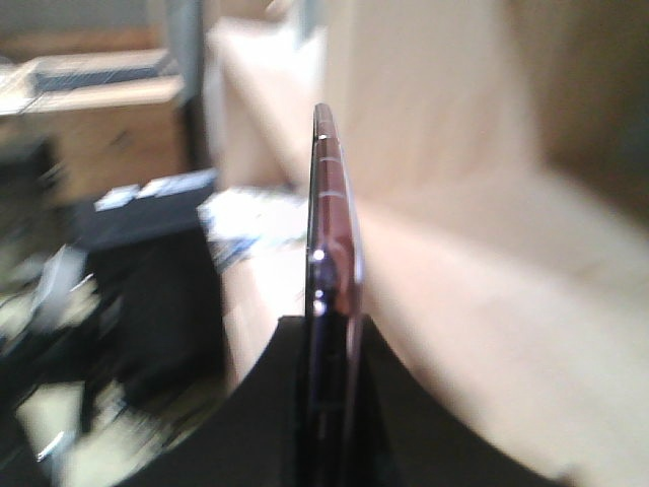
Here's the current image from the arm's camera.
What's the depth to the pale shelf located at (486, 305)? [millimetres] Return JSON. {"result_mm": 311}
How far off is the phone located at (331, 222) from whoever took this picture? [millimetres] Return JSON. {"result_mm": 95}
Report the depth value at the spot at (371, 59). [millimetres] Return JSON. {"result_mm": 348}
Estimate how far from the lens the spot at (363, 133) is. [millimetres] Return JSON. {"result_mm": 379}
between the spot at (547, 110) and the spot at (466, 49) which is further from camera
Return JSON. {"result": "spot at (547, 110)"}
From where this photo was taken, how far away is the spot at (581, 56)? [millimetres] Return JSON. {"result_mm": 415}
